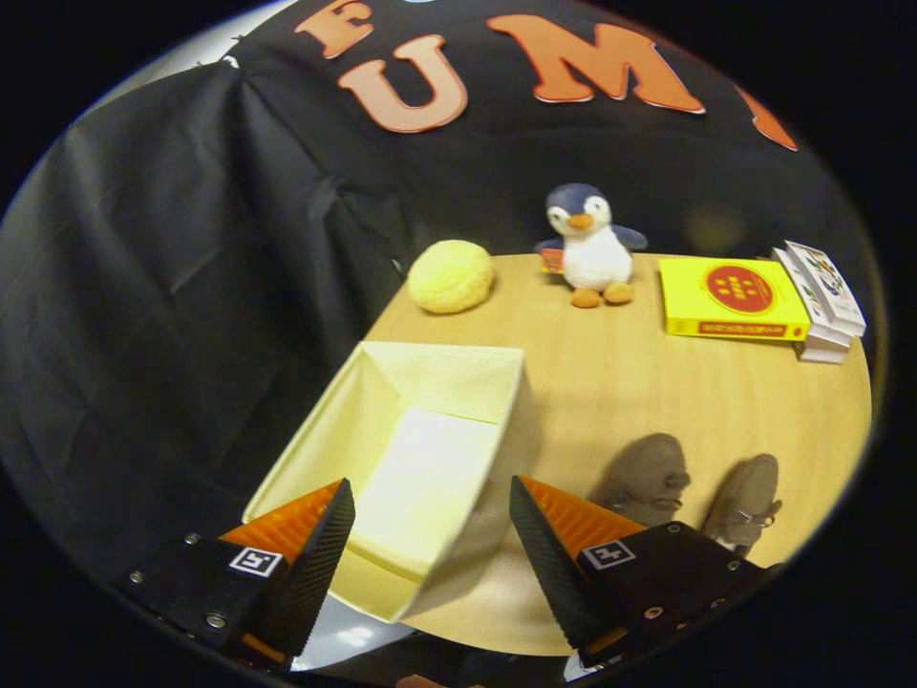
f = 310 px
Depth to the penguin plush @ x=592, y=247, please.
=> Roughly 41.7cm from the viewpoint.
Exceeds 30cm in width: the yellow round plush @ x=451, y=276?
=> no
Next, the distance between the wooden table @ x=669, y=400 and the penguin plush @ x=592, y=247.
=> 28.7cm
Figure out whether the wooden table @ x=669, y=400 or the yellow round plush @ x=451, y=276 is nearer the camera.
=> The wooden table, by the look of it.
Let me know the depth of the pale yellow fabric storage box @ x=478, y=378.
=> Looks like 30.2cm.
